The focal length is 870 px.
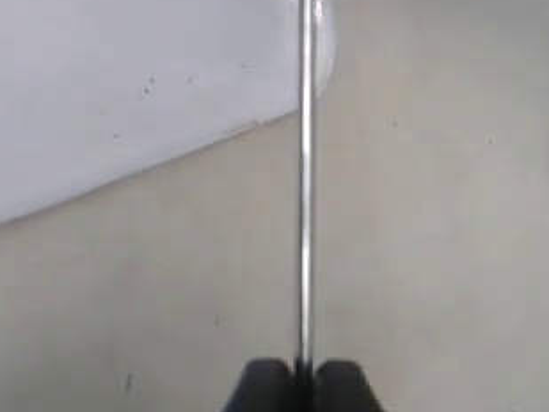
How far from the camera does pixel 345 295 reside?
1.103ft

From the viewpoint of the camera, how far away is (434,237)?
1.297 feet

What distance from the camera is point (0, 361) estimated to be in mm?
217

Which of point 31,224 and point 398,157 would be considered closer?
point 31,224

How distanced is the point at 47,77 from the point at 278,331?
0.121 m

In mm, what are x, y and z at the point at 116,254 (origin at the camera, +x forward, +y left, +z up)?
(248, 45, -14)

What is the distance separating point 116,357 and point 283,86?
117mm

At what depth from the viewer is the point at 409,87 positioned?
38.9 centimetres

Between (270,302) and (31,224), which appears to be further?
(270,302)

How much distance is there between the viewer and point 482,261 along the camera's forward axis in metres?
0.433

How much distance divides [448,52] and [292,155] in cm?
14.3

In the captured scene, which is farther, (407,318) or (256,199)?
(407,318)

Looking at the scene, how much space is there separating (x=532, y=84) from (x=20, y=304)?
36.4cm

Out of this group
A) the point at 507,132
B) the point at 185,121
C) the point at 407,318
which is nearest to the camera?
the point at 185,121

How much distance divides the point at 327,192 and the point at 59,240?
12.6 centimetres

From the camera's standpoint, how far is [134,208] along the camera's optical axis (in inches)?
10.01

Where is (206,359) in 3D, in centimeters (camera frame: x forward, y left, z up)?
(27.3, 2.1, -4.8)

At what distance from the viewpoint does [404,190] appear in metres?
0.377

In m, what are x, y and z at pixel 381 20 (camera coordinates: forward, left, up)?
(0.375, -0.046, 0.080)

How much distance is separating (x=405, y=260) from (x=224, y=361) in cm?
12.2

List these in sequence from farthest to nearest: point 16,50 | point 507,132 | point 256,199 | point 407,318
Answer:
point 507,132, point 407,318, point 256,199, point 16,50

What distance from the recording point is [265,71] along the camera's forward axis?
0.998 feet

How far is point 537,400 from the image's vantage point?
18.57 inches
